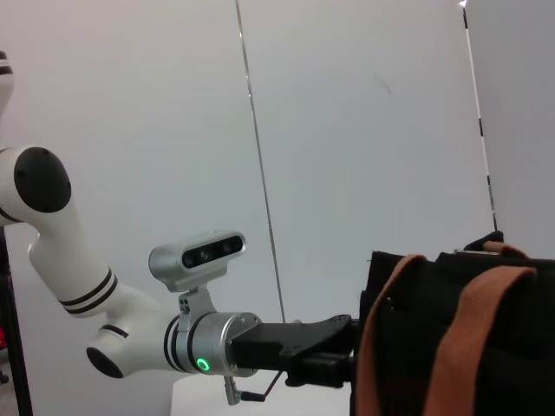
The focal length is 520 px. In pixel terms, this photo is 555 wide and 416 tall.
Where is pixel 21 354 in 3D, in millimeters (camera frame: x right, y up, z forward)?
(-397, -221, 803)

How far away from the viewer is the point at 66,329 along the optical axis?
816 mm

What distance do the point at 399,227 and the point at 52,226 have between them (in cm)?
57.7

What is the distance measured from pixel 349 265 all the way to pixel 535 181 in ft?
1.05

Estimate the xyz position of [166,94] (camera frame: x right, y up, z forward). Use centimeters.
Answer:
(-18.2, 17.8, 81.7)

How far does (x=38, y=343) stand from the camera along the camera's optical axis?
80.9 centimetres

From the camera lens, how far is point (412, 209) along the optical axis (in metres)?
0.91

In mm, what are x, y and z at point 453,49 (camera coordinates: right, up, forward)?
(288, 270, 898)

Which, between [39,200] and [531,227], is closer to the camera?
[39,200]

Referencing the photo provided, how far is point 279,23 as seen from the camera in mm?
844

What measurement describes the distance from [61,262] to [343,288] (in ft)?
1.64

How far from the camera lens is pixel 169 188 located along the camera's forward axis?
2.706 feet

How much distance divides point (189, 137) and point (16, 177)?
0.37 meters

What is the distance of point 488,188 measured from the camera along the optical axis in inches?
36.55

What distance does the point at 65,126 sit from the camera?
790mm

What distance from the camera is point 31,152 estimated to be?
495 millimetres

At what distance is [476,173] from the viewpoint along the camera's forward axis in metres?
0.92

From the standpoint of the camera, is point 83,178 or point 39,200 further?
point 83,178

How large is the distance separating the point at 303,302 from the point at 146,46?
47.9cm

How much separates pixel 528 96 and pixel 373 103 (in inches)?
9.21
